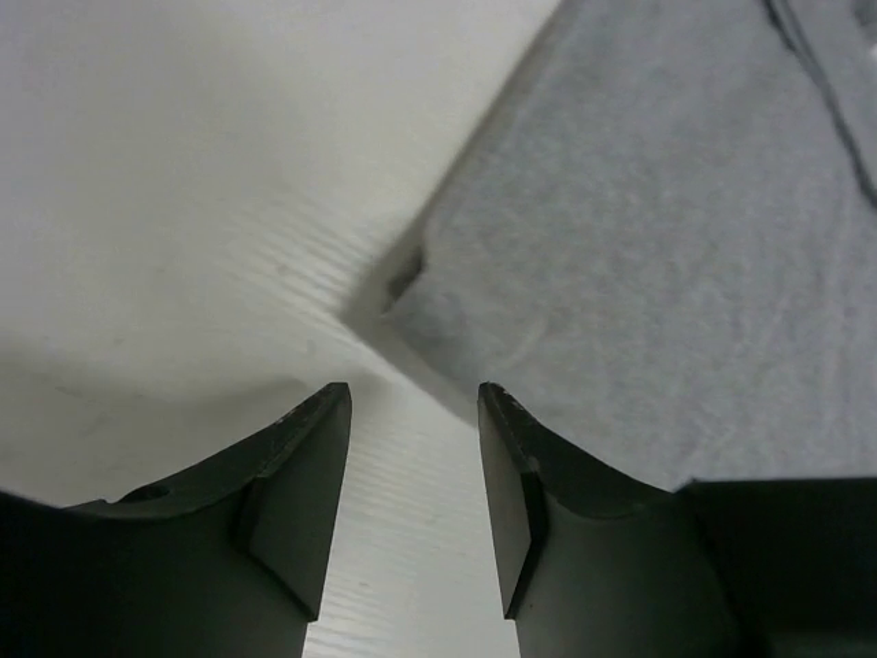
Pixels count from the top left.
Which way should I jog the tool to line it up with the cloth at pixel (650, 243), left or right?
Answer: The answer is right.
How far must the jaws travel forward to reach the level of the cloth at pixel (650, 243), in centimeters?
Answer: 10.1 centimeters or so.
